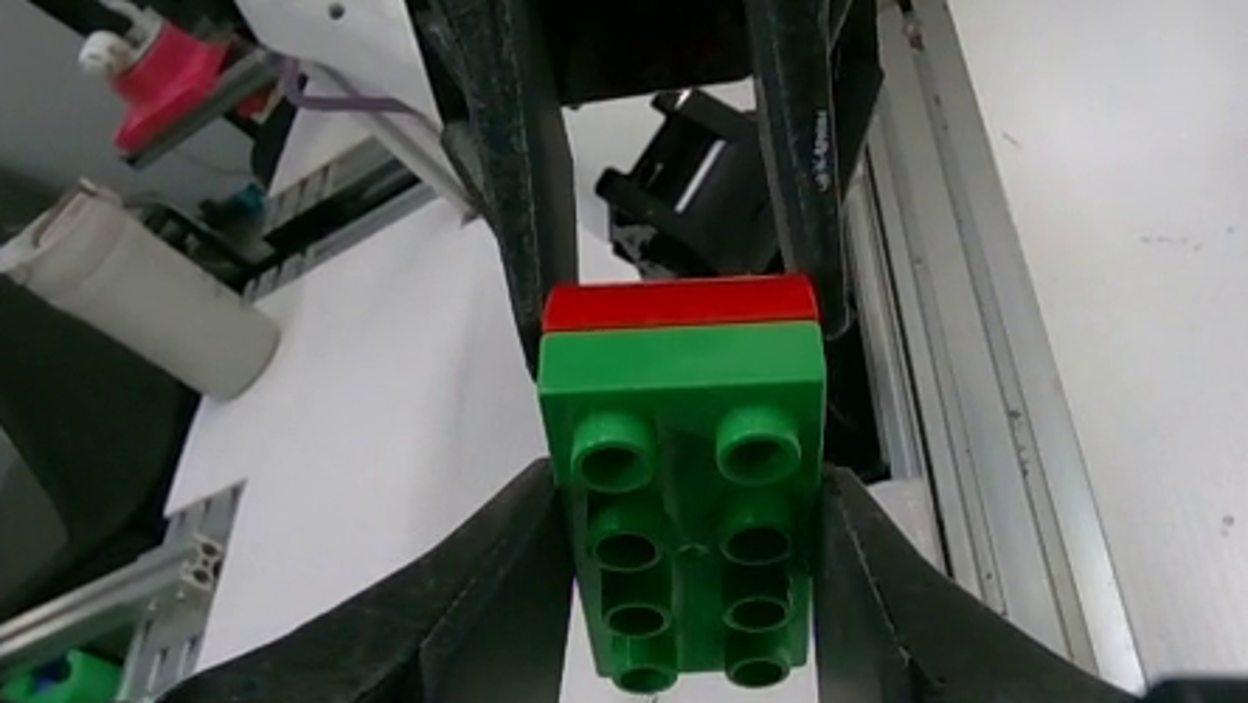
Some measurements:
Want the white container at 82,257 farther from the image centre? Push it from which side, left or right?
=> Right
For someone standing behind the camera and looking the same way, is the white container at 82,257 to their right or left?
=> Left
